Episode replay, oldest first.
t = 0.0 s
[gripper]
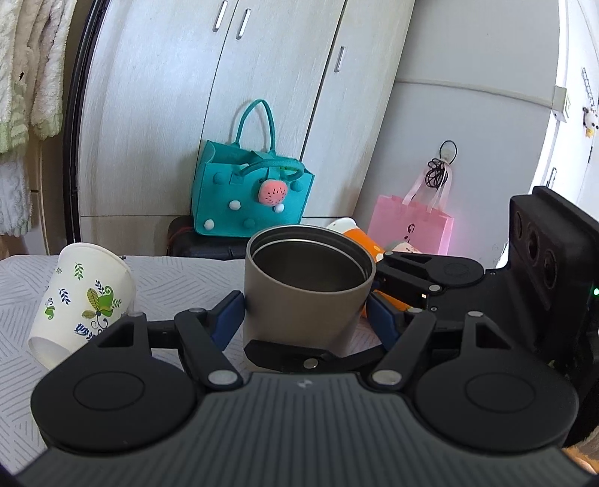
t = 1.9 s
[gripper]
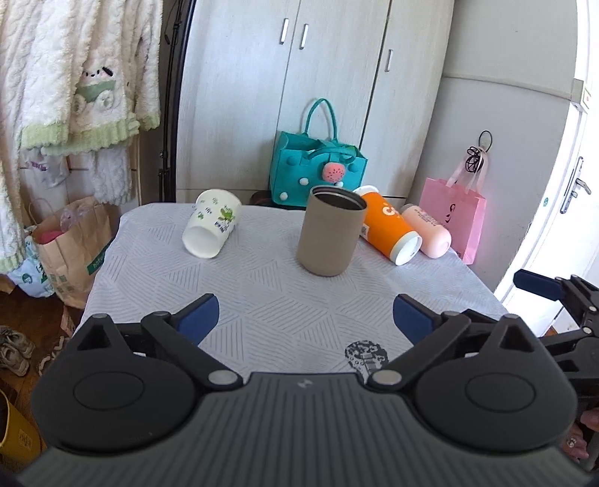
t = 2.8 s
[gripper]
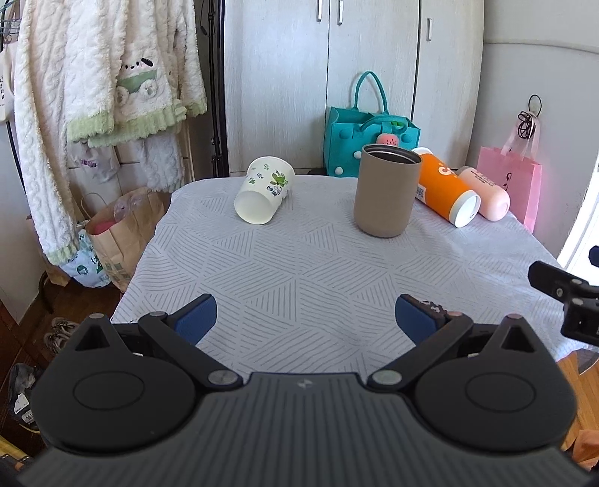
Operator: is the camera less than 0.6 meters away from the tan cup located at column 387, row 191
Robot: Yes
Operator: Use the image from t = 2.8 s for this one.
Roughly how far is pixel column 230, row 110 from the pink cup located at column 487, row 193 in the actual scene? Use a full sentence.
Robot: A straight line from pixel column 230, row 110 to the pink cup located at column 487, row 193 would be 0.811 meters long.
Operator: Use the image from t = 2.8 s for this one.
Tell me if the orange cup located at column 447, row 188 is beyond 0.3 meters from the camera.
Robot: Yes
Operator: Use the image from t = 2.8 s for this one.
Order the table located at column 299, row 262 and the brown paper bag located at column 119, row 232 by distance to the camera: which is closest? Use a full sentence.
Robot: In the depth comparison of the table located at column 299, row 262 and the brown paper bag located at column 119, row 232, the closer one is the table.
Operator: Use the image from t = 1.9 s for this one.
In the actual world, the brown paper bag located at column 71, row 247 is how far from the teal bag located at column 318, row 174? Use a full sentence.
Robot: The estimated distance from the teal bag located at column 318, row 174 to the brown paper bag located at column 71, row 247 is 0.847 meters.
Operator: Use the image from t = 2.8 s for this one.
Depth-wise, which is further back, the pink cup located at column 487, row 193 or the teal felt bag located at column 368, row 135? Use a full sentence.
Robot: Between the pink cup located at column 487, row 193 and the teal felt bag located at column 368, row 135, the one lying at greater depth is the teal felt bag.
